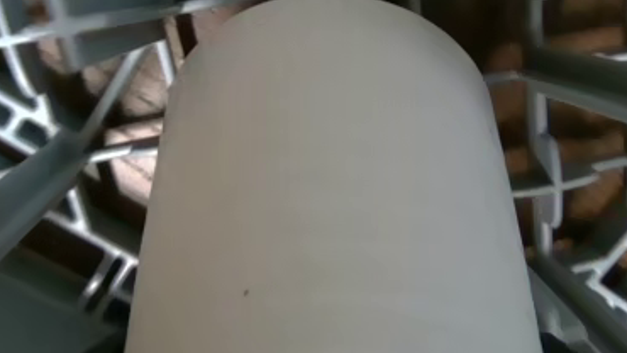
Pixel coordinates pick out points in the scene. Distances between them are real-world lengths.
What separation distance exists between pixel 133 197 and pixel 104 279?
0.03 metres

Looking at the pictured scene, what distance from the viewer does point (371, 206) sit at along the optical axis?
2.97 inches

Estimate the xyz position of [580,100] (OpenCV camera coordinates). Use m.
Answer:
(0.072, -0.020, 0.146)

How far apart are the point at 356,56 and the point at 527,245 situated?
144 mm

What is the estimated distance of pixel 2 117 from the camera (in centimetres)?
16.7

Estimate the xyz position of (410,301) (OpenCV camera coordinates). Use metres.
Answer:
(0.012, 0.016, 0.070)

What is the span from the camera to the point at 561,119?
191mm

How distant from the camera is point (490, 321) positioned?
2.91 inches

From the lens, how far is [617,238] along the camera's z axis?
0.20 m

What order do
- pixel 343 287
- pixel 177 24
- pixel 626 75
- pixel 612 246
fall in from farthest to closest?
pixel 612 246, pixel 177 24, pixel 626 75, pixel 343 287

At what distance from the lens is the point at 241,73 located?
92mm

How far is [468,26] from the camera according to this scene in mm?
179

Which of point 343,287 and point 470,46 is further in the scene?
point 470,46

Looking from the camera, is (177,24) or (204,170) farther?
(177,24)

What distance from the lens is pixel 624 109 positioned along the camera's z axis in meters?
0.13

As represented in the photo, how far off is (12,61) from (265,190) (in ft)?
0.37

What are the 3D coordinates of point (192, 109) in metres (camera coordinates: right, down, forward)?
(-0.021, -0.011, 0.095)

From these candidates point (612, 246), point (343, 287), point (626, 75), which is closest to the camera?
point (343, 287)

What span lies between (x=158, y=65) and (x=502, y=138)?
118mm

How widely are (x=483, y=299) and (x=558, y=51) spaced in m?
0.11

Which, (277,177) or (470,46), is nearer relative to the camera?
(277,177)

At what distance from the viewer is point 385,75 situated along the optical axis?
89 mm

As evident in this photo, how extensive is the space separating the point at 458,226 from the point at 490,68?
120mm
